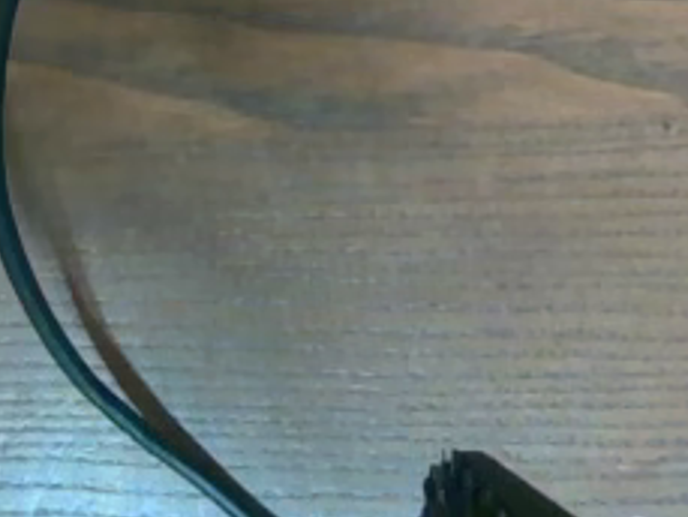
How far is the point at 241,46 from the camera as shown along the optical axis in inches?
7.90

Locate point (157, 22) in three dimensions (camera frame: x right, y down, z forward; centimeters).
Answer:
(-3.8, -4.9, 19.7)

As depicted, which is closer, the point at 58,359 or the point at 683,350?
the point at 58,359

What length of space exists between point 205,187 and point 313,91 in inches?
1.18

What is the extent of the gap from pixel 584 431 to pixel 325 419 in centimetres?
5.3

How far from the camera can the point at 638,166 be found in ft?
0.712

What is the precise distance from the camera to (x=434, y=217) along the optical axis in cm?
21.0

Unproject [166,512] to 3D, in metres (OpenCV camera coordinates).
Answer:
(-0.037, 0.053, 0.205)

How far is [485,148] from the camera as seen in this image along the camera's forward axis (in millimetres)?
211

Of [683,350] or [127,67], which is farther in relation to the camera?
[683,350]

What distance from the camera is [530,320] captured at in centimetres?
21.5

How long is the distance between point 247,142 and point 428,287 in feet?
0.156

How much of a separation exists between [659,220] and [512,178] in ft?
0.102

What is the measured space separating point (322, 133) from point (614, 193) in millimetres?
61

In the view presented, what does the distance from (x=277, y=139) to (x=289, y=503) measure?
75mm

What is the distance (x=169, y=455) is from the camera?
8.00 inches

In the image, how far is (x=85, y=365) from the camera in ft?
0.656

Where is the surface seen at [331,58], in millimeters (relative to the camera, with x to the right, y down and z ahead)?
(-3, -41, 204)

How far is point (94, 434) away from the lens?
201 mm

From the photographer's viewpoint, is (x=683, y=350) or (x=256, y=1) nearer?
(x=256, y=1)

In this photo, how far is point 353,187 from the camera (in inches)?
8.15
